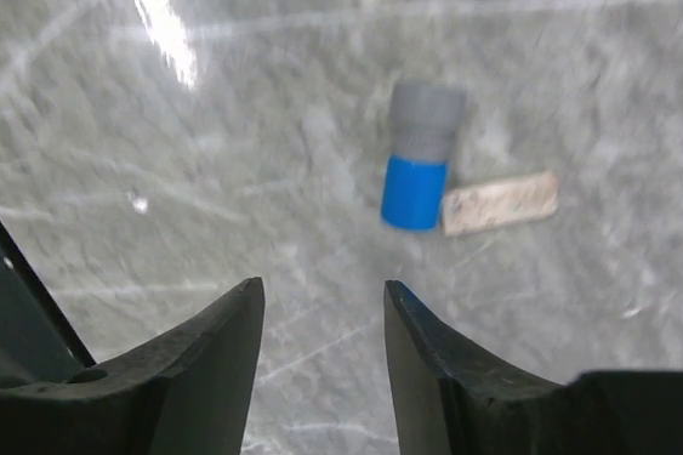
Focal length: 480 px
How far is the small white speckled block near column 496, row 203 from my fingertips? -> 11.6 cm
